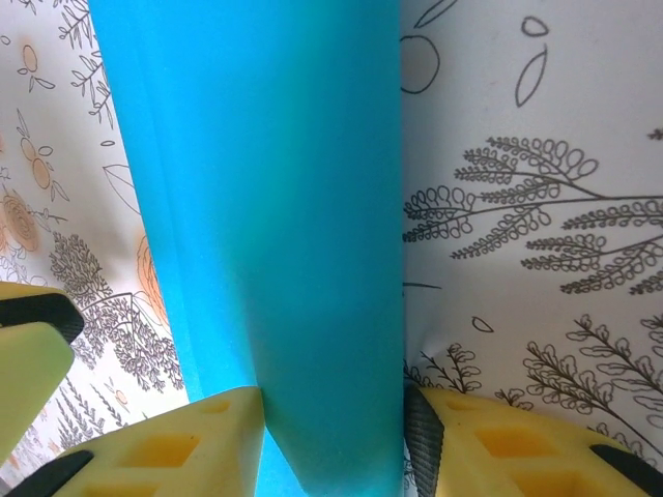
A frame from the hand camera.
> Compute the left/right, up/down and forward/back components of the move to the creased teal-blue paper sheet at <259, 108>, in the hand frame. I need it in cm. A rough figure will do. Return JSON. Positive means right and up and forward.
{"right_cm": -2, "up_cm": 6, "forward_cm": 1}
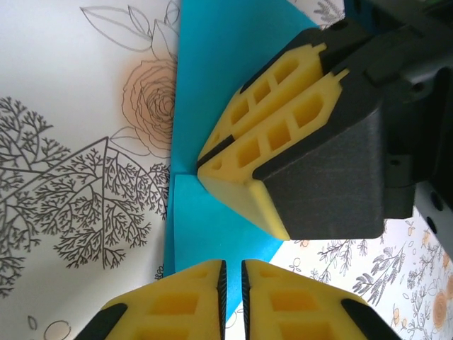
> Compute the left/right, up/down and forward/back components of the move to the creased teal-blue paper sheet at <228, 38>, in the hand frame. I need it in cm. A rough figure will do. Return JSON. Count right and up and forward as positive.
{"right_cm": 0, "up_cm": 7, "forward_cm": 8}
